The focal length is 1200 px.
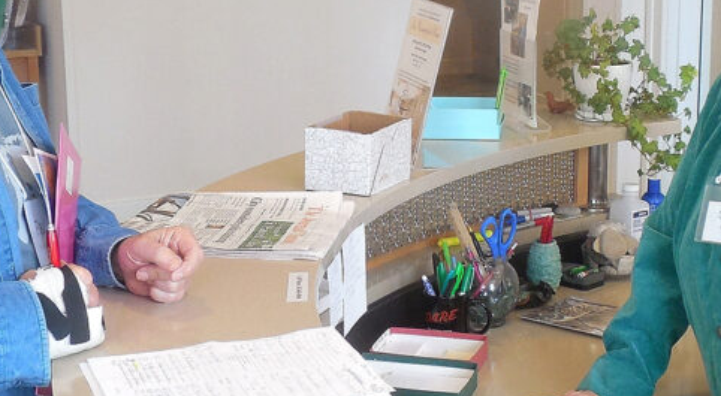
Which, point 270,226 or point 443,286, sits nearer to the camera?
point 270,226

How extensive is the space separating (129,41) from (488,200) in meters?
3.09

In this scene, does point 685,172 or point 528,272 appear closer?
point 685,172

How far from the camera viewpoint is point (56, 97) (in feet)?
18.2

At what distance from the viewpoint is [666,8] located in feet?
16.0

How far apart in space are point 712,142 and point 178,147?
4056 mm

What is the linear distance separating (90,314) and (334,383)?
1.03 ft

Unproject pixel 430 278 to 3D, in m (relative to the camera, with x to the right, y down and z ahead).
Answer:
(0.14, 0.16, 2.46)

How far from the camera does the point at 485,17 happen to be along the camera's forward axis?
26.0 feet

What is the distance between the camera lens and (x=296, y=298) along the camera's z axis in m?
1.69

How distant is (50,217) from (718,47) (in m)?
4.01

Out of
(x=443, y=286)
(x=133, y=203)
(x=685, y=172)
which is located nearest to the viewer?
(x=685, y=172)

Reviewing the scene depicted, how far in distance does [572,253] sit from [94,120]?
10.4 ft

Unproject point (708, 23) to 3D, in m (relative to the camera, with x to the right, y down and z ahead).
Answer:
(1.44, -0.73, 5.00)

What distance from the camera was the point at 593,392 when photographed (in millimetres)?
1945

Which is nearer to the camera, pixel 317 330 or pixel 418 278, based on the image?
pixel 317 330

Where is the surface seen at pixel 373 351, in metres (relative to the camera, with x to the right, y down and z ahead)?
(0.02, 0.28, 2.23)

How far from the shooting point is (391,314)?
2464mm

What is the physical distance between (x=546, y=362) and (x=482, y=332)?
0.18 meters

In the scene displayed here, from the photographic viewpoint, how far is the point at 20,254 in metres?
1.46

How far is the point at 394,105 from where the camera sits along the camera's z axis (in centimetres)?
261

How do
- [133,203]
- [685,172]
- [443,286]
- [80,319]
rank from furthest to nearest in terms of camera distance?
[133,203] > [443,286] > [685,172] > [80,319]

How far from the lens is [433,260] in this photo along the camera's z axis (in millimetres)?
2502
